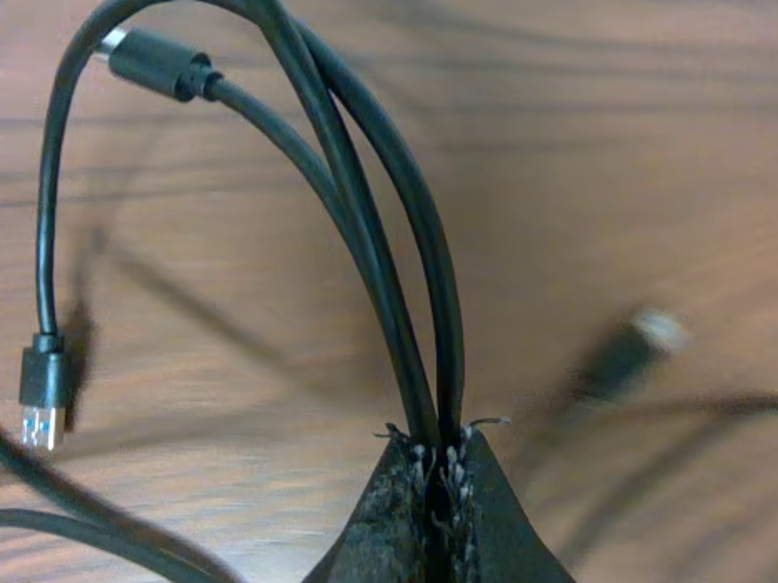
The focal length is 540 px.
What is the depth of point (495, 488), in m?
0.074
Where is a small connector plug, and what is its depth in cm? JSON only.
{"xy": [47, 395], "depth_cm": 16.9}
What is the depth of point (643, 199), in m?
0.214
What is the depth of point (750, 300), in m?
0.209
